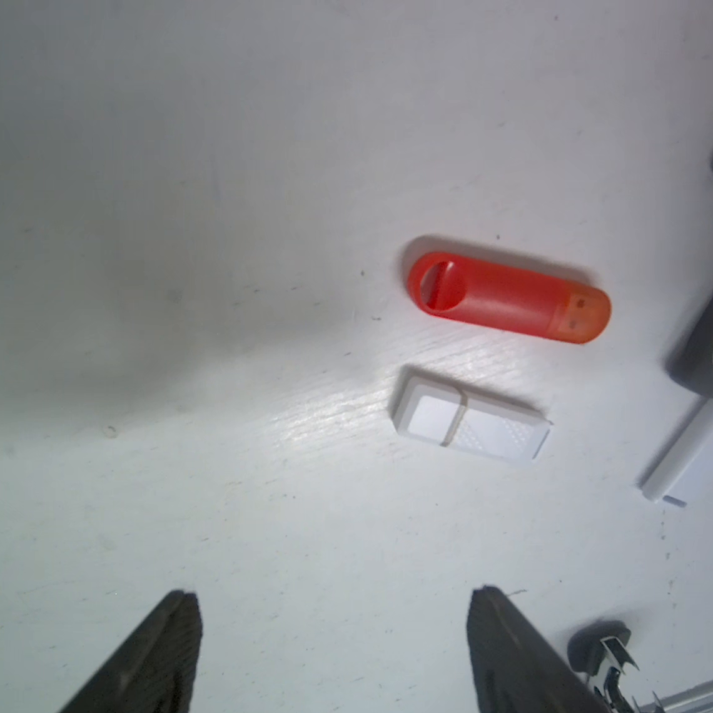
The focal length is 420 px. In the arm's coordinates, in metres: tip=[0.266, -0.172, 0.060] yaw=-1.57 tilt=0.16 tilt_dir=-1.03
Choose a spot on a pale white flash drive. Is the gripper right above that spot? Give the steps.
Pale white flash drive: at (442, 415)
Where the gripper would land: (320, 466)
Offset right in the image ≈ 0.039 m
Offset up in the image ≈ 0.020 m
Image right, in the arm's axes = (cos(yaw), sin(yaw)) = (cos(-1.57), sin(-1.57)) = (0.001, -1.000)
Image up, in the arm's axes = (-sin(yaw), cos(yaw)) = (1.000, 0.001)
Move = offset right × image right + offset up × image up = 0.039 × (0.001, -1.000) + 0.020 × (1.000, 0.001) = (0.020, -0.039) m
Goal = tip + move = (0.266, -0.172) + (0.020, -0.039) = (0.286, -0.211) m
Distance to move = √(0.020² + (-0.039)²) = 0.044 m
Lined up (within 0.02 m)? 0.044 ≥ 0.02, so no
